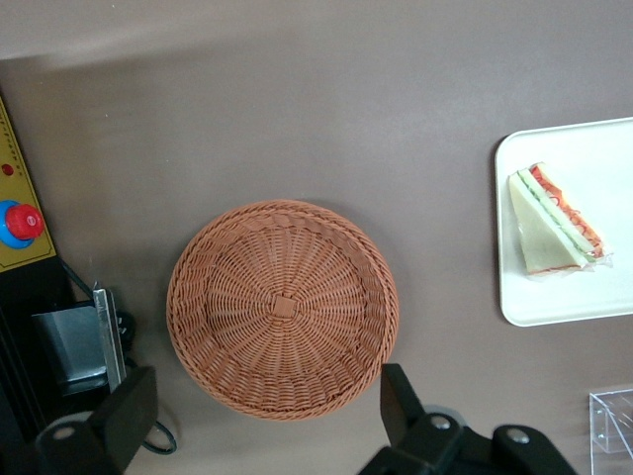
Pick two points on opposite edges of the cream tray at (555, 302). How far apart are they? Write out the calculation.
True span ≈ 26.7 cm
Edges: (562, 126), (570, 321)
Span in the image = √((570 - 562)² + (321 - 126)²) = 195 px
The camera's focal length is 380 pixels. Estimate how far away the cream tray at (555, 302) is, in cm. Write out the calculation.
Depth = focal length × true span / span in the image = 380 × 26.7 / 195 = 52.0 cm
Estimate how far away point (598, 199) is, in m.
0.51
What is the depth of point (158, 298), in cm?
53.7
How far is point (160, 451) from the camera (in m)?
0.58
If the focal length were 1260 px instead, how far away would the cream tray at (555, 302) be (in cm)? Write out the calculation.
Depth = focal length × true span / span in the image = 1260 × 26.7 / 195 = 172.5 cm
